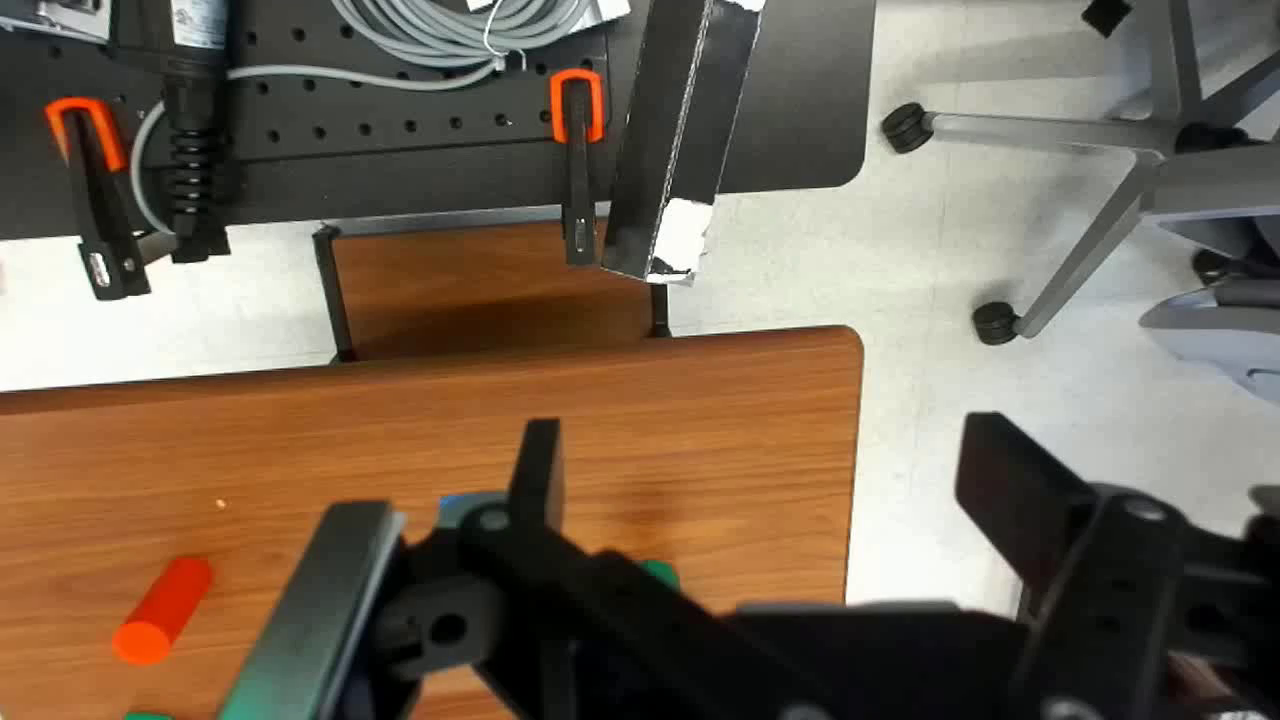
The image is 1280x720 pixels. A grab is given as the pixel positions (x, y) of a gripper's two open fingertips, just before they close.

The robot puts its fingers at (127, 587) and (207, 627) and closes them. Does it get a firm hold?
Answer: Yes

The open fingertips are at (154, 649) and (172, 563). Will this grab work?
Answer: Yes

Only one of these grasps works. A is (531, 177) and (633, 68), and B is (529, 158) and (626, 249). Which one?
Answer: A

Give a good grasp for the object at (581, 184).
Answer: [[546, 163], [607, 165]]

